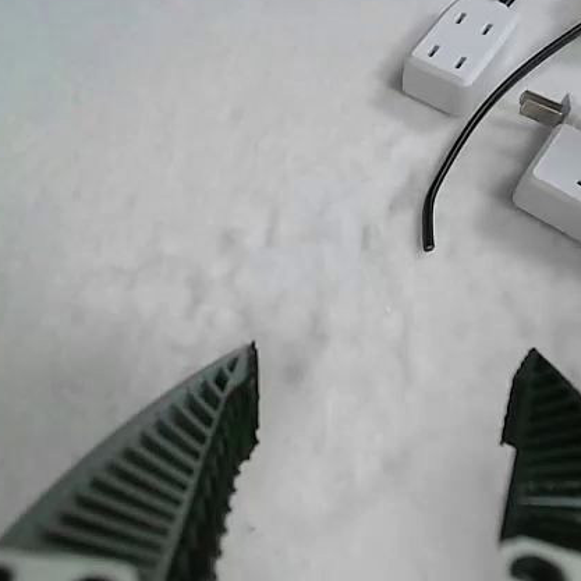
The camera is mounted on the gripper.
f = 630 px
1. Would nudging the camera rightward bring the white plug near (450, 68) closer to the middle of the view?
yes
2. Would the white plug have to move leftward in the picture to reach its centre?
yes
